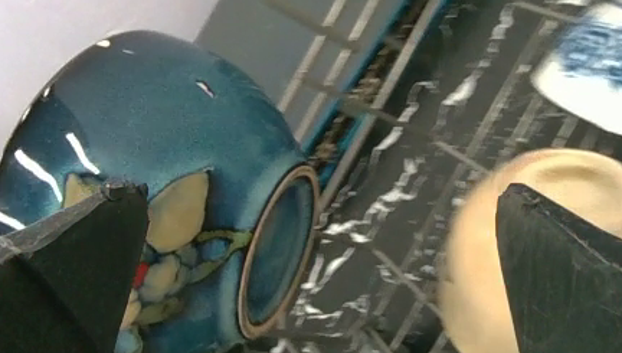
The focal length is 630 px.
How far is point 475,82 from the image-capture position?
0.456 m

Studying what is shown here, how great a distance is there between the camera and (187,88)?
19.1 centimetres

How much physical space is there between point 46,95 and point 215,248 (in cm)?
6.6

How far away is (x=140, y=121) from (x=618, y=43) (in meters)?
0.178

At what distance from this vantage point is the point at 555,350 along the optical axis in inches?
4.27

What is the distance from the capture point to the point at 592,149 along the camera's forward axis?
0.373 m

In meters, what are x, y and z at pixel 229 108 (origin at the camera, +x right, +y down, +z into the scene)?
(-0.025, -0.021, 0.194)

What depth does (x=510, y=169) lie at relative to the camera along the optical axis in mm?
274

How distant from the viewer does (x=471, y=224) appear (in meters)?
0.265

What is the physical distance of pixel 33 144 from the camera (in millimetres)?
178

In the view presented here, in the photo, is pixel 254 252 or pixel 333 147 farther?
pixel 333 147

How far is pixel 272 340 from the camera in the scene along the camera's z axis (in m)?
0.552

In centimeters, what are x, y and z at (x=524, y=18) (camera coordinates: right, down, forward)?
(15.6, -11.5, 43.7)

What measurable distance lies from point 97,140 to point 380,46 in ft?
1.177

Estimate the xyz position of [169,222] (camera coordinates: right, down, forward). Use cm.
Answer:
(-3.9, 1.2, 17.7)

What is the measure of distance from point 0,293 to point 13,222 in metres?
0.093

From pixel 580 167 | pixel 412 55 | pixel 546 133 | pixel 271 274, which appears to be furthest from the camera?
pixel 412 55

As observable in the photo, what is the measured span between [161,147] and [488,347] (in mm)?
160

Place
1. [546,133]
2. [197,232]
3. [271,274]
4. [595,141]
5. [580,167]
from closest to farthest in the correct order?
[197,232] < [271,274] < [580,167] < [595,141] < [546,133]

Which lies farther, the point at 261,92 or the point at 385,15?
the point at 385,15

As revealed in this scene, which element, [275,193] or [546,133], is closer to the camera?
[275,193]

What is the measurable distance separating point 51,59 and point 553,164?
0.623 meters

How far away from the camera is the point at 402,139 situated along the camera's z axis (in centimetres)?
50.1
